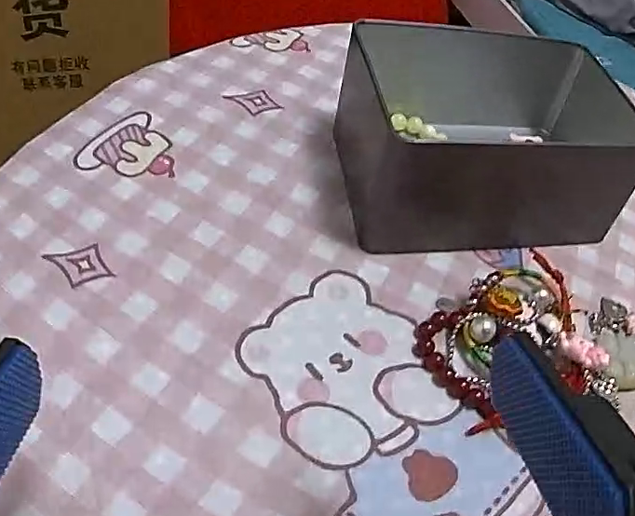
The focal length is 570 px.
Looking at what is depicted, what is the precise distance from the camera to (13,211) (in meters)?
0.24

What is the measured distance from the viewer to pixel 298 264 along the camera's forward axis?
0.25 meters

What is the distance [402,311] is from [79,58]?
3.011ft

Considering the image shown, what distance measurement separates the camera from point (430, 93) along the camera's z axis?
30.9 centimetres

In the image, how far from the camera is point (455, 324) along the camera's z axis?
241mm

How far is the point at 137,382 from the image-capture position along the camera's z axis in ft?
0.68

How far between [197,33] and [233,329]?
1.25 meters

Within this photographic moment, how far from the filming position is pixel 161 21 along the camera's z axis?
942 mm

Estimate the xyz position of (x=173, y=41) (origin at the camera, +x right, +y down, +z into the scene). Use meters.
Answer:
(-0.348, -0.525, 1.302)

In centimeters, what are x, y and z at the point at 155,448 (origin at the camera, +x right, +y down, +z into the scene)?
(-5.5, 6.9, 19.1)

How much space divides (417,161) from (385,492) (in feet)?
0.41

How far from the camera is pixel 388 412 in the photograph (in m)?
0.21

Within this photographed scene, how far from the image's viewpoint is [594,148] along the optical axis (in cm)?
23.1

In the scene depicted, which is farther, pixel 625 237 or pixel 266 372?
pixel 625 237

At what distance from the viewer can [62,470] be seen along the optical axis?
0.18 m

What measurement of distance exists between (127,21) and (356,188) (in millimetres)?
828

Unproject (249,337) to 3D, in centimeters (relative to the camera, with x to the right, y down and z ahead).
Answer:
(-2.7, 3.2, 22.7)

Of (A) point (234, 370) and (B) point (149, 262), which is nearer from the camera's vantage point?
(A) point (234, 370)

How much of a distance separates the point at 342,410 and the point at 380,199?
0.288ft

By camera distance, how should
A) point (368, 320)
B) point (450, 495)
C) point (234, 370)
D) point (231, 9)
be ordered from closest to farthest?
1. point (450, 495)
2. point (234, 370)
3. point (368, 320)
4. point (231, 9)

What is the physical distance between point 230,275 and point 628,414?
18.9 cm

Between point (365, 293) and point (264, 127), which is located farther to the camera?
point (264, 127)

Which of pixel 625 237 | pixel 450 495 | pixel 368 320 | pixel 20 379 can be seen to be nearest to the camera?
pixel 20 379
